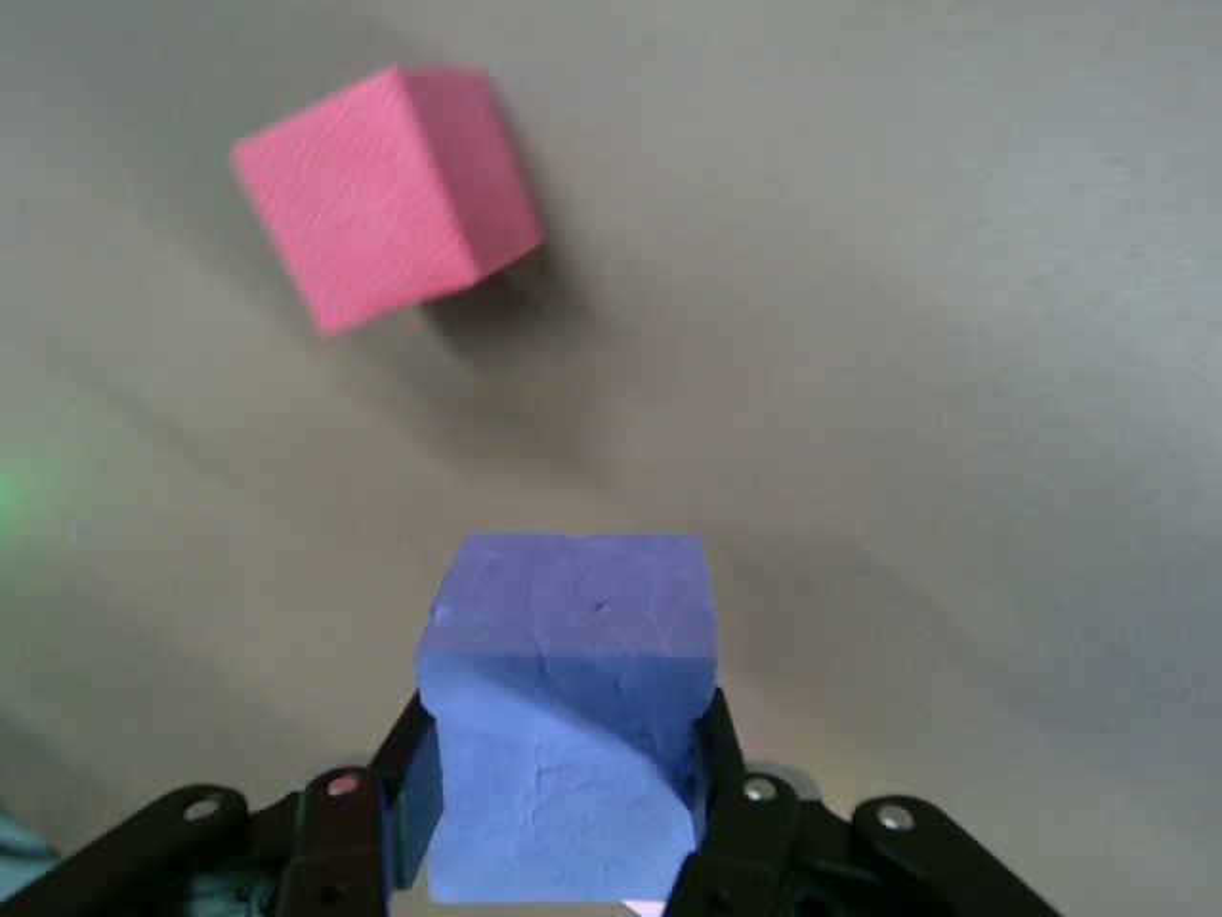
**If this were one lens of a stereo pair, which would show the larger disparity between left and right images: the pink block at pixel (388, 195) or the purple block at pixel (566, 658)?**
the purple block

**A scanner reads this picture one horizontal line at a time, beginning with the top line. Which of the pink block at pixel (388, 195) or the purple block at pixel (566, 658) does it reach first?**
the pink block

